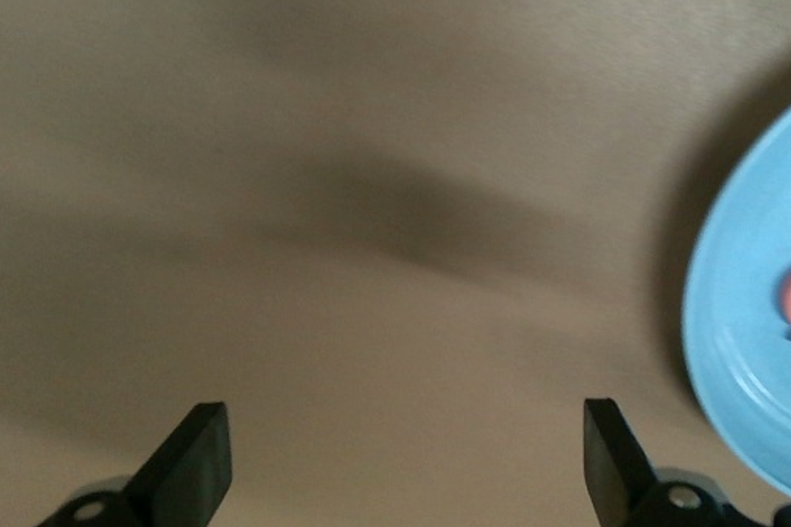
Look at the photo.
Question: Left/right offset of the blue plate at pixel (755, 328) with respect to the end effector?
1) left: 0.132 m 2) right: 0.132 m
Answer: 2)

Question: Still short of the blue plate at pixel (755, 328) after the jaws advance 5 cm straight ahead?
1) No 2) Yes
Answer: 2)

